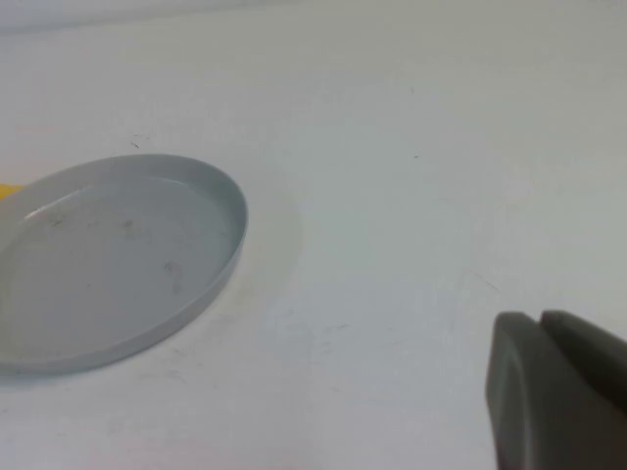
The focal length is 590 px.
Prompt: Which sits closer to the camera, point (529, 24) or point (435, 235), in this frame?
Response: point (435, 235)

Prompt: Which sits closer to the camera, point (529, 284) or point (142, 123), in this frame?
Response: point (529, 284)

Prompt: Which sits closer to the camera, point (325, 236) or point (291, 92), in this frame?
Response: point (325, 236)

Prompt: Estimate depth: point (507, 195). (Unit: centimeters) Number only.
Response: 38.1

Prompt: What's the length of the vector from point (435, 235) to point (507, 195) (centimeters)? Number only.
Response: 6.1

